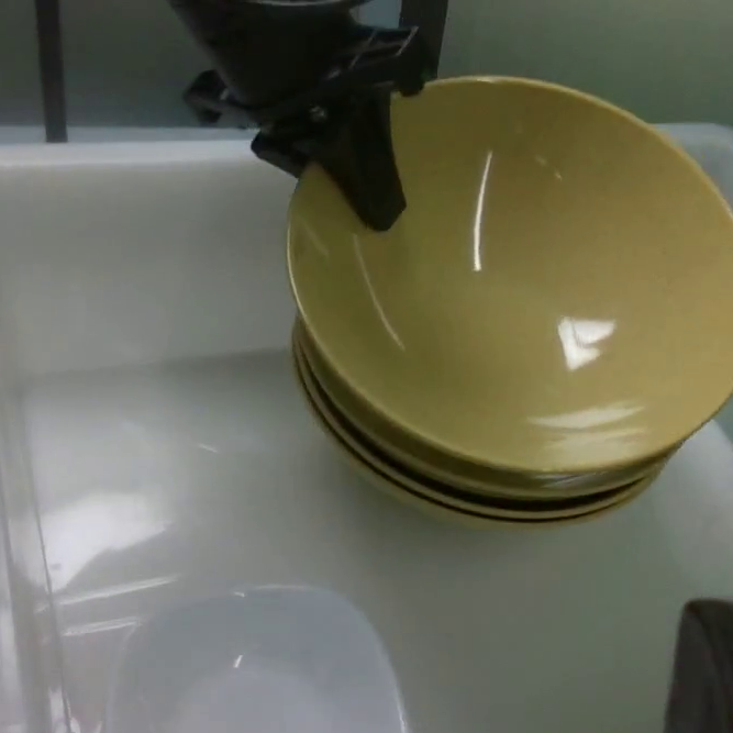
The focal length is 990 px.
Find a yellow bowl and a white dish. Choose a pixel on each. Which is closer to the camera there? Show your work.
Yellow bowl: at (535, 322), depth ≈ 55.6 cm
White dish: at (252, 696), depth ≈ 45.1 cm
Compare the depths: 45.1 < 55.6
Closer to the camera: white dish
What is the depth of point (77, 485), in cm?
55.6
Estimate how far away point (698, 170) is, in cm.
52.9
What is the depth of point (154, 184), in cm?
55.2
